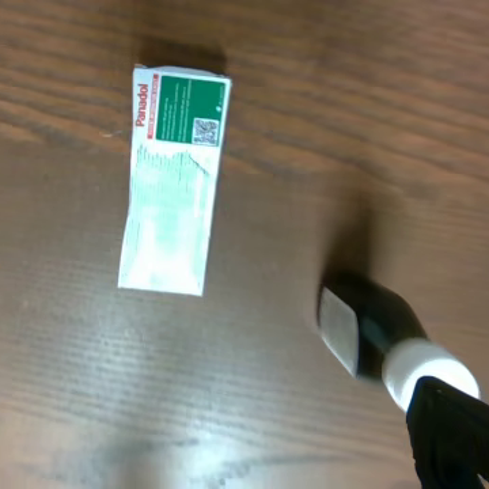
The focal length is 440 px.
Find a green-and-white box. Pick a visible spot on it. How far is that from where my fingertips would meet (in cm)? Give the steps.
Where the fingertips would meet: at (185, 401), depth ≈ 9.5 cm
Green-and-white box: at (178, 94), depth ≈ 22.8 cm
Forward = object depth - fingertip depth = 22.8 - 9.5 = 13.3 cm
Right of the fingertips ≈ -0.5 cm
Down from the fingertips ≈ -11.2 cm
Total distance = sqrt(forward^2 + right^2 + down^2) = sqrt(13.3^2 + (-0.5)^2 + (-11.2)^2) = 17.4 cm
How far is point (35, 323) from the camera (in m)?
0.28
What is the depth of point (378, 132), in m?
0.27
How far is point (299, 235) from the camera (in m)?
0.28
